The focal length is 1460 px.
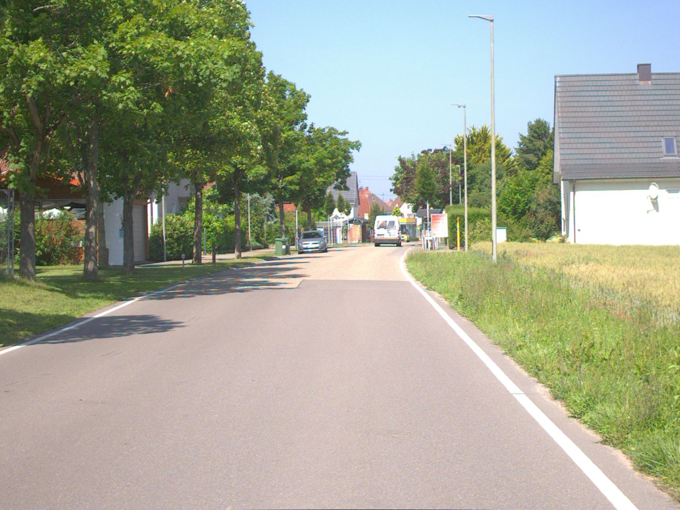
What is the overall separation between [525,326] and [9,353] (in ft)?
21.7

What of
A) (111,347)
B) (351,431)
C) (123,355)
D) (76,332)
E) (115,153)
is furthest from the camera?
(115,153)

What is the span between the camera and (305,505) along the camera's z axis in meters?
8.02

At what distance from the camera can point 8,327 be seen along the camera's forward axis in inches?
867

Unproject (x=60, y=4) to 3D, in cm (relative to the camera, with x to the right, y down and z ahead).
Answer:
(-577, -515, 3018)

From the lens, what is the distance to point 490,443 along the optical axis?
1024cm

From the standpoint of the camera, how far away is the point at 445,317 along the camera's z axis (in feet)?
77.5

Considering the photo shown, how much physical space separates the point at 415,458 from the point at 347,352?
308 inches

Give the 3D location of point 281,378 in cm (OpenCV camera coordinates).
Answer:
(-58, 122, 1440)

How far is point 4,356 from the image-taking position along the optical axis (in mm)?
17483

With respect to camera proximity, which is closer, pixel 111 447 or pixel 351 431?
pixel 111 447

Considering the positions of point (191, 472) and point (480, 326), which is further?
point (480, 326)

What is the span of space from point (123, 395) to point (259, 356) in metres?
3.86

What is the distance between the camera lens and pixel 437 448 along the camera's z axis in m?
9.97

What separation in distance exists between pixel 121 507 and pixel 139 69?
83.2 ft

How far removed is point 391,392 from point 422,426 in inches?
90.9

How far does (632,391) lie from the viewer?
12114 mm

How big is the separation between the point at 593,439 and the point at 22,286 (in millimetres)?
21113

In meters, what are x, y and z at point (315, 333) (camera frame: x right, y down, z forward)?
(-0.34, 1.09, 20.36)

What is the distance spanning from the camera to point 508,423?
11209 mm

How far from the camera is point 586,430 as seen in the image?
35.4 ft

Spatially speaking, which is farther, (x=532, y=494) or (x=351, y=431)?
(x=351, y=431)

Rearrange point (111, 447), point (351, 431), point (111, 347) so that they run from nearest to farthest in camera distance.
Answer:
1. point (111, 447)
2. point (351, 431)
3. point (111, 347)
